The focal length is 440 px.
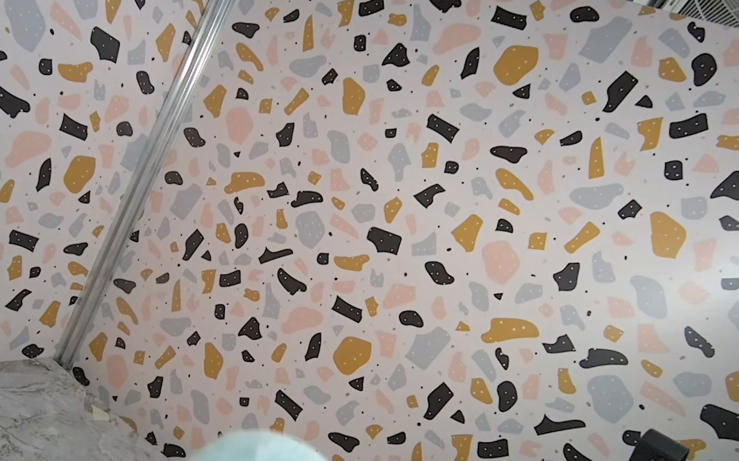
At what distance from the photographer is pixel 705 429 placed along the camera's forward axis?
0.66 meters

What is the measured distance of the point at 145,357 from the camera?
2.424 ft

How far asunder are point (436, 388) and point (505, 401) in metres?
0.10

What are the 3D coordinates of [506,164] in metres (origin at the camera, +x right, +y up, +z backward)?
(0.201, 0.086, -0.775)

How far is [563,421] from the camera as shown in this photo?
2.231 feet

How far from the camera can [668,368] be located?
0.68 m

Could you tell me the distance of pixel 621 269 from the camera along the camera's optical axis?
72.4cm

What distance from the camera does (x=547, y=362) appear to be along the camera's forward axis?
70.2cm

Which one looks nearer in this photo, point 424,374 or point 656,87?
point 424,374

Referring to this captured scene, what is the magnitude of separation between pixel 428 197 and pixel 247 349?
1.277ft

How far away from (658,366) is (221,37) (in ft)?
2.79

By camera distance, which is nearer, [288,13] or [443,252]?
[443,252]

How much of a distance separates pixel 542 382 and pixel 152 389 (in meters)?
0.66

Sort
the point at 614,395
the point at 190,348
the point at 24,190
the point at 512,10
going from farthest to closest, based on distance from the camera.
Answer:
the point at 512,10, the point at 190,348, the point at 614,395, the point at 24,190

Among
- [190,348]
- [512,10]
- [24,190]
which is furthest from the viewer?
[512,10]

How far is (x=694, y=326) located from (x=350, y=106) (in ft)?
1.90

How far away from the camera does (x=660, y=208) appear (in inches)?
29.10

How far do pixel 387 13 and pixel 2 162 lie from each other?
648 mm

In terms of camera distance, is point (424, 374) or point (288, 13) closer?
point (424, 374)

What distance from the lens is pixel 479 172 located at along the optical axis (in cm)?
77.5

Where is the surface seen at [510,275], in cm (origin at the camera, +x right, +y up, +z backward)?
(20.7, -7.2, -73.7)

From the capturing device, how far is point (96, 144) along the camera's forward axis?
0.67 meters

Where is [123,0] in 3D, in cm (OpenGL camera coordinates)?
(-36.5, 31.7, -64.1)
